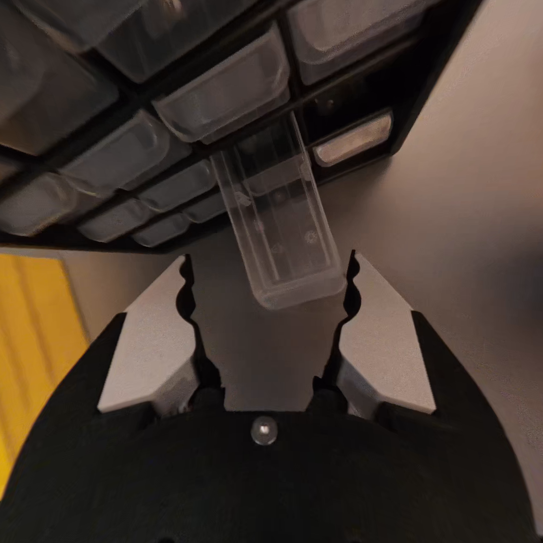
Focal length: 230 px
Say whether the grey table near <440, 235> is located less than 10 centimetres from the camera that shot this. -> No
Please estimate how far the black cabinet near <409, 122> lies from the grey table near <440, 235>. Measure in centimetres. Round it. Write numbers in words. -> Ten centimetres
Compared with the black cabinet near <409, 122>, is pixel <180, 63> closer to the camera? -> Yes
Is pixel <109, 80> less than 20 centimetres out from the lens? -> Yes
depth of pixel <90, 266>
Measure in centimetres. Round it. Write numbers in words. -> Thirty-one centimetres
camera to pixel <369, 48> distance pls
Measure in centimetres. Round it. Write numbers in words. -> Ten centimetres
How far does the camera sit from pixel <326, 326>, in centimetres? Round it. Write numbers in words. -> Twenty-three centimetres
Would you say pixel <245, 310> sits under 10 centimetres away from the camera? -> No
